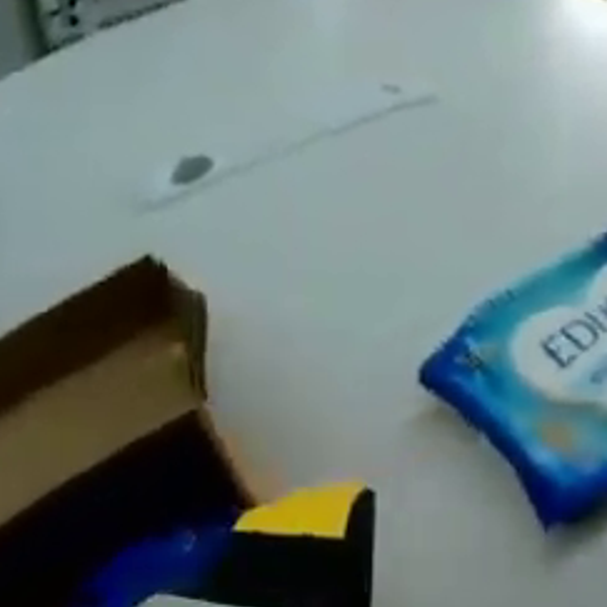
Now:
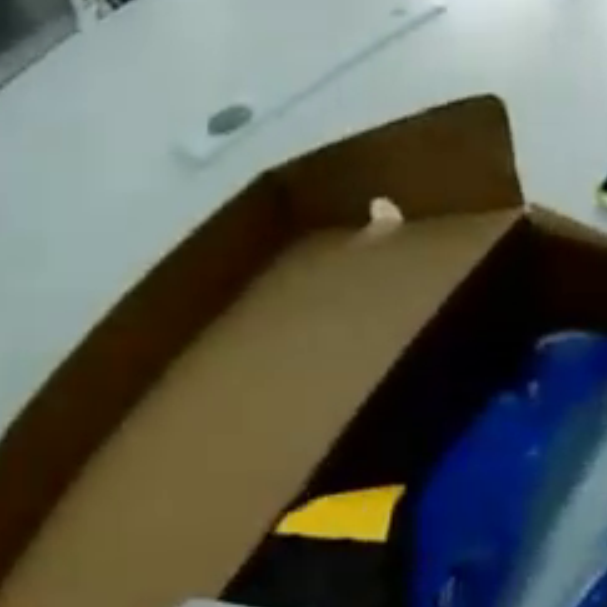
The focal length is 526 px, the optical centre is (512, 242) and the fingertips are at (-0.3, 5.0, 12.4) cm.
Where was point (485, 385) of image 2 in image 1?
[170, 518]
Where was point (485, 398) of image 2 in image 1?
[169, 526]
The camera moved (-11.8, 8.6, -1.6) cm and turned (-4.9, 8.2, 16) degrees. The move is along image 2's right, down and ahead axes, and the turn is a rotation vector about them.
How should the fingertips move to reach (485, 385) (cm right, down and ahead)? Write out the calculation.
Same point in image 1: (170, 518)
Lens distortion: too large to triangulate
Estimated depth: about 16.9 cm
Right of the camera = (x - centre x) * depth / focal length = (485 - 512) * 16.9 / 526 = -0.9 cm
Down from the camera = (y - centre y) * depth / focal length = (385 - 242) * 16.9 / 526 = 4.6 cm
Offset = (right, down, depth) - fingertips = (-0.9, 4.6, 16.9) - (-0.3, 5.0, 12.4) = (-0.6, -0.4, 4.5) cm
Would the fingertips close on that exact spot? no
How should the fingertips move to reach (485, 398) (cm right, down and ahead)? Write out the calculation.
Same point in image 1: (169, 526)
Lens distortion: too large to triangulate
Estimated depth: about 16.9 cm
Right of the camera: about -0.9 cm
Down from the camera: about 5.2 cm
Offset = (right, down, depth) - fingertips = (-0.9, 5.2, 16.9) - (-0.3, 5.0, 12.4) = (-0.6, 0.2, 4.5) cm
Would the fingertips close on that exact spot? no
